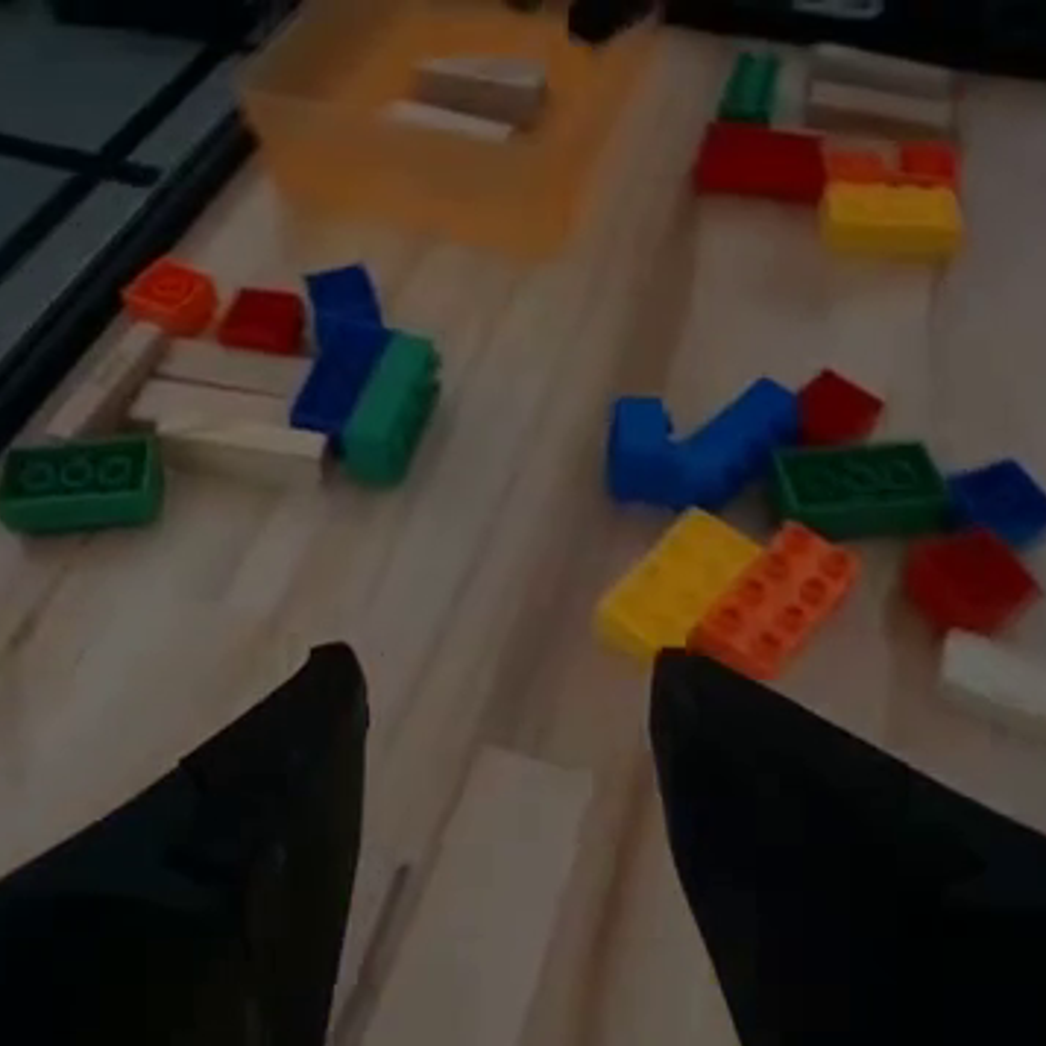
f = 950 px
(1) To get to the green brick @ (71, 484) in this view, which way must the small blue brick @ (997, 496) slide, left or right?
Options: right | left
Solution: left
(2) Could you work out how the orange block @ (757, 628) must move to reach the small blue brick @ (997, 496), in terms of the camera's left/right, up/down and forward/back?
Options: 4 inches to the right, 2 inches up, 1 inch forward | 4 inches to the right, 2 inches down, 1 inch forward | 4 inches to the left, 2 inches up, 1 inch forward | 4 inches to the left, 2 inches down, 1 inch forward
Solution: 4 inches to the right, 2 inches up, 1 inch forward
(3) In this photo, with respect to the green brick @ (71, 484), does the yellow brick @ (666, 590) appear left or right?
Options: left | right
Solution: right
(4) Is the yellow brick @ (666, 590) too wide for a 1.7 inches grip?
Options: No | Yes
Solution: No
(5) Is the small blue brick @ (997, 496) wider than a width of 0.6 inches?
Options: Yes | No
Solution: Yes
